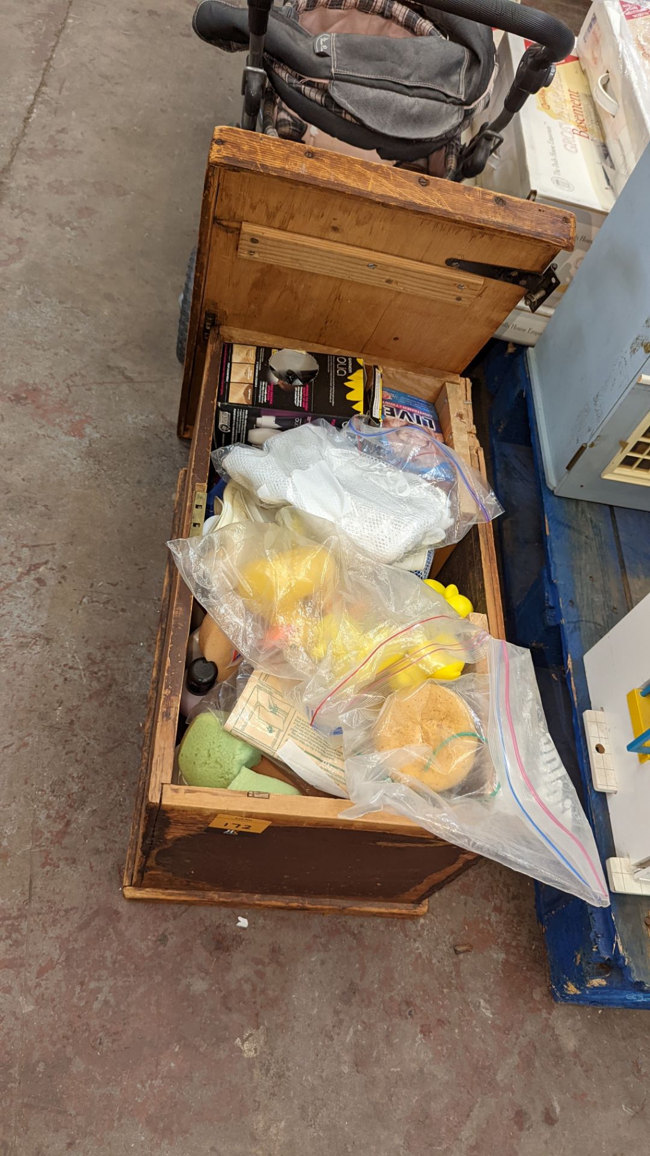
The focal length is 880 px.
true length of the plastic wrapping at (401, 684): 504 millimeters
the white cardboard box at (552, 167) observed depth: 1311 millimeters
object width the green sponge at (212, 752): 71 millimeters
farther of the open wooden lid at (353, 257) and the plastic wrapping at (401, 684): The open wooden lid
lens-to-green sponge at (212, 752) distance: 818 millimeters
